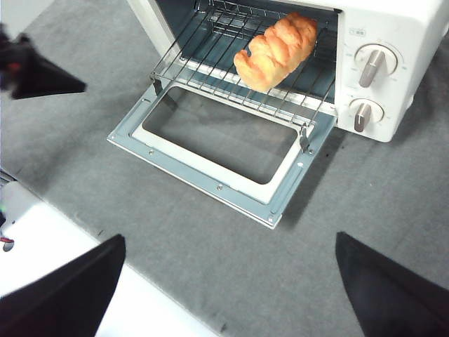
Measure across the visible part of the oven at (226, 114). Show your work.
Physical span ~ 38.1 cm
Edge pixels: (128, 114), (403, 114)
Apparent span = 403 - 128 = 275 px
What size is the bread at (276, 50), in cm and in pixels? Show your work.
Physical span ~ 11.0 cm
Edge pixels: (243, 80), (312, 19)
Apparent span = sqrt((312 - 243)**2 + (80 - 19)**2) = 92 px
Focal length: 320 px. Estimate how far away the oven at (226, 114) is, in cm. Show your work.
Depth = focal length * physical span / apparent span = 320 * 38.1 / 275 = 44.3 cm
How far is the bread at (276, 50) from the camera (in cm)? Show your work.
Depth = focal length * physical span / apparent span = 320 * 11.0 / 92 = 38.3 cm
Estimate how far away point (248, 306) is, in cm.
36.1
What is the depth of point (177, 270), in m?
0.402
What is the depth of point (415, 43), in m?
0.251
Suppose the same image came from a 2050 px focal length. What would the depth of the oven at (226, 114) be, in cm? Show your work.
Depth = focal length * physical span / apparent span = 2050 * 38.1 / 275 = 284.0 cm
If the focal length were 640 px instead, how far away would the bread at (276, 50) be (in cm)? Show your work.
Depth = focal length * physical span / apparent span = 640 * 11.0 / 92 = 76.5 cm
